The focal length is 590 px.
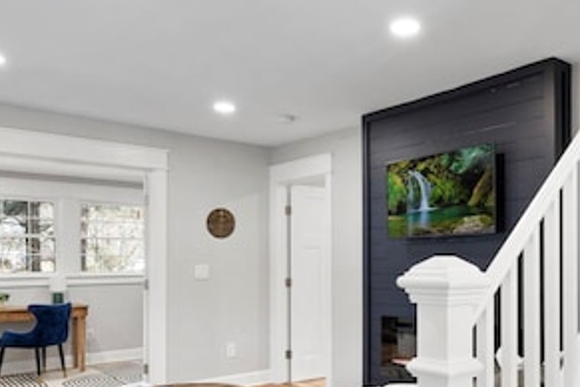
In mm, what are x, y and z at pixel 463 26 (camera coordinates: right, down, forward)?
(893, -839, 2994)

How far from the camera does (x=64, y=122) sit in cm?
507

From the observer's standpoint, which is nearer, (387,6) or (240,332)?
(387,6)

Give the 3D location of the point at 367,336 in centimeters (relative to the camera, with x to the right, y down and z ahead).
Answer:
(64, 116, 463)

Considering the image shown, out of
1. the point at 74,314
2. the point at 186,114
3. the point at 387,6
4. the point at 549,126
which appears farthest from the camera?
the point at 74,314

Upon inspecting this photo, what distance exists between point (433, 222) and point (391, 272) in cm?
65

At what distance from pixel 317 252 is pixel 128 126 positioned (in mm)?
2108

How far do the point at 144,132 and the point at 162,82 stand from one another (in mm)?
1326

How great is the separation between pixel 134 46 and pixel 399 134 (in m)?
1.96

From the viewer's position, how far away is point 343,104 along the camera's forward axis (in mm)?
4531

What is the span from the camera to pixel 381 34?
3154 millimetres

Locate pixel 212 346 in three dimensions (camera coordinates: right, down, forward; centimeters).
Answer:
(-69, 143, 554)

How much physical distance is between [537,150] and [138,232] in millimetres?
6013

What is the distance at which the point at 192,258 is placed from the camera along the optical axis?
5.51 m

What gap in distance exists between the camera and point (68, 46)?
11.7ft

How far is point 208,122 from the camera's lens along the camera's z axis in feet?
17.0

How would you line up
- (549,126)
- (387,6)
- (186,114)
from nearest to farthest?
(387,6), (549,126), (186,114)

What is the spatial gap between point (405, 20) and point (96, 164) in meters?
3.10

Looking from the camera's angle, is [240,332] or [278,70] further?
[240,332]

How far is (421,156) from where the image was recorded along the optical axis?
4255 millimetres

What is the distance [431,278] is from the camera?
122 centimetres

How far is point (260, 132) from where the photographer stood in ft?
17.9

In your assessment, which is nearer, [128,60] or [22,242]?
[128,60]
